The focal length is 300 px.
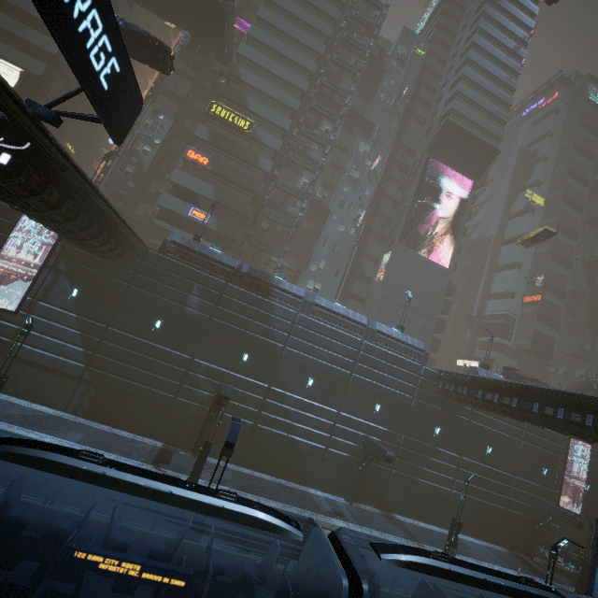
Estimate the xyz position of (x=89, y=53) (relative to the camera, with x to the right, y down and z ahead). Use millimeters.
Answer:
(-5333, -6236, 7602)

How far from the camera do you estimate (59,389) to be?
19.4 metres

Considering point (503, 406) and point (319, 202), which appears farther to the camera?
point (319, 202)

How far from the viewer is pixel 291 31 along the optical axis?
3734cm

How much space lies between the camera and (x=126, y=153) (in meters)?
32.2

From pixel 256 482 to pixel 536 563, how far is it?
25.5 m

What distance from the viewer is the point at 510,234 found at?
59594mm

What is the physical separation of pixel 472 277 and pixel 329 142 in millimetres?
45411

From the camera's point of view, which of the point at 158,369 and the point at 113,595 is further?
the point at 158,369

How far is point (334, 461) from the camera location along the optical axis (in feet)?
75.8

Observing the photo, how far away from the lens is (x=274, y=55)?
1446 inches

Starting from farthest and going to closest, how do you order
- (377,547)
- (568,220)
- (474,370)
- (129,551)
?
1. (568,220)
2. (474,370)
3. (129,551)
4. (377,547)

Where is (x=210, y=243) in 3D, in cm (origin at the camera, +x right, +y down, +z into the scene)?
(-947, -596, 3206)

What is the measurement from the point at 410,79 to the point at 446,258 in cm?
2731

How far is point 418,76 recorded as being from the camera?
47250 millimetres

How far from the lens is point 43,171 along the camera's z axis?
10875mm

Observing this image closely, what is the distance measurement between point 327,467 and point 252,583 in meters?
18.2

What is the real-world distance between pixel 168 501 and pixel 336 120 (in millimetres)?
43440

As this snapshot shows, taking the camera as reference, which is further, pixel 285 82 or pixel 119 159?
pixel 285 82

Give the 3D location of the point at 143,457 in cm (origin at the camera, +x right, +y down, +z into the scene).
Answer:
(-914, 930, 1756)

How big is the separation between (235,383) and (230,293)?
6.65m

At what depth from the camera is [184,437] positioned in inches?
824

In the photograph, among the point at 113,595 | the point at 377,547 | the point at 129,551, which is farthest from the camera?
the point at 129,551
